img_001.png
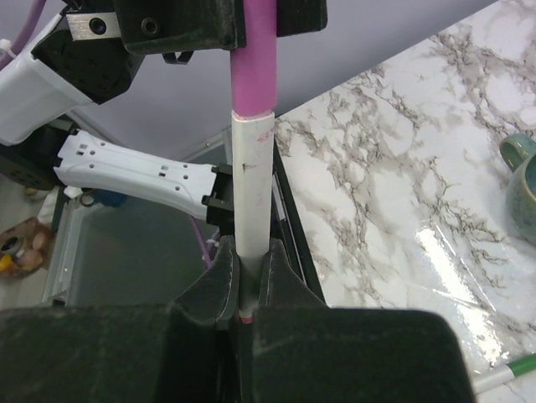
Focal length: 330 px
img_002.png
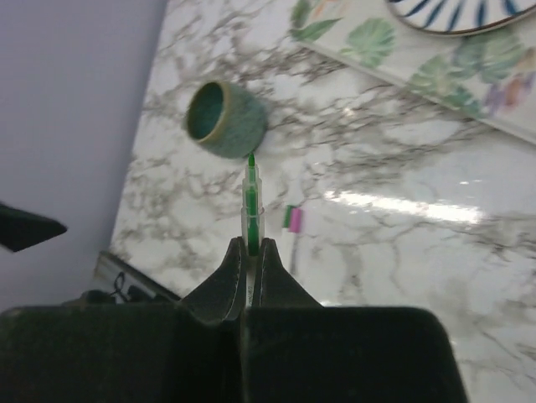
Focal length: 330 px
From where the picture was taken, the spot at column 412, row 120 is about 35 centimeters away.
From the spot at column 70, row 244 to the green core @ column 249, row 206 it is 77 centimeters.
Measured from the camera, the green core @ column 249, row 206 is 13 centimeters away.
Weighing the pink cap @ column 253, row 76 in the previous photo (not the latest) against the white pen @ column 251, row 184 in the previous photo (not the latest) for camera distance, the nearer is the pink cap.
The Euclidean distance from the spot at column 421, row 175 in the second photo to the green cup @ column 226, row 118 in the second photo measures 25 centimeters.
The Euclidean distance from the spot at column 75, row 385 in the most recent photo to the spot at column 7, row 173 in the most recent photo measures 80 centimeters.
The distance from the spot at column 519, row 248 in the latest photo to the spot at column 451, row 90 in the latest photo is 16 centimeters.
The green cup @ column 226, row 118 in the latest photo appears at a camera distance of 43 centimeters.
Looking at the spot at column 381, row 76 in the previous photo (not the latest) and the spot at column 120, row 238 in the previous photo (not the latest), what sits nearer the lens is the spot at column 381, row 76 in the previous photo (not the latest).
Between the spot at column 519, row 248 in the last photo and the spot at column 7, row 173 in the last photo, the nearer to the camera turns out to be the spot at column 519, row 248 in the last photo.
